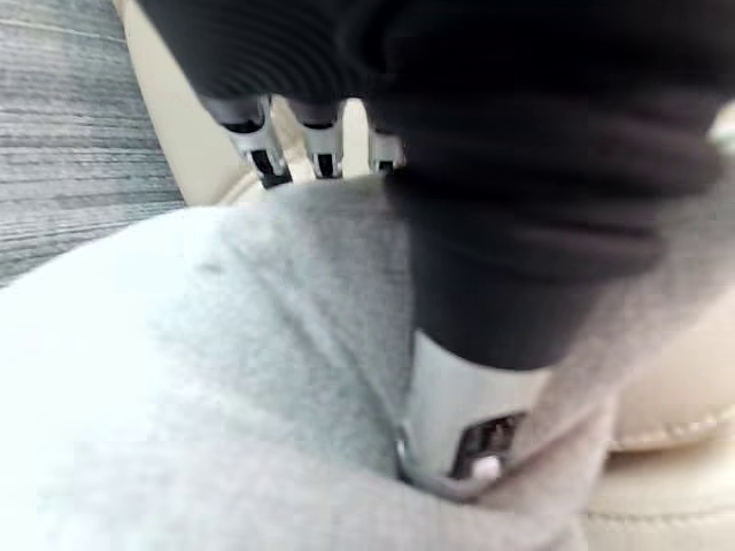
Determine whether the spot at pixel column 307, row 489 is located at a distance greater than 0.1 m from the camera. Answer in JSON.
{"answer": false}

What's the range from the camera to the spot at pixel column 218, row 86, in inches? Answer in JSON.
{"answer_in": 2.5}

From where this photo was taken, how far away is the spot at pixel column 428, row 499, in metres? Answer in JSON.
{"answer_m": 0.068}

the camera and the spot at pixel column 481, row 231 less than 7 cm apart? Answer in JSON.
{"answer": true}

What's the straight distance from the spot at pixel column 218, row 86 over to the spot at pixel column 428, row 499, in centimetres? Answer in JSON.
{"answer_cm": 8.7}

